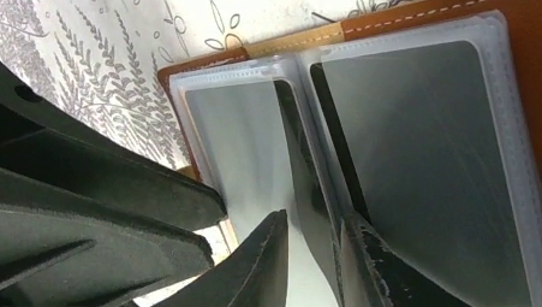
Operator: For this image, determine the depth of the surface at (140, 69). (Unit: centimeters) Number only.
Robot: 23.0
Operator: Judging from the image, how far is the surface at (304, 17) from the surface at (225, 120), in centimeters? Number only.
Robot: 4.8
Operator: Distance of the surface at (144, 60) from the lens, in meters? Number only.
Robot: 0.223
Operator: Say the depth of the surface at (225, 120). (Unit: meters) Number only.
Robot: 0.171
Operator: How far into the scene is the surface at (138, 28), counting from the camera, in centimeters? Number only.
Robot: 21.5
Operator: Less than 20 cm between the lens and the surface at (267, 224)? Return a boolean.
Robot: True
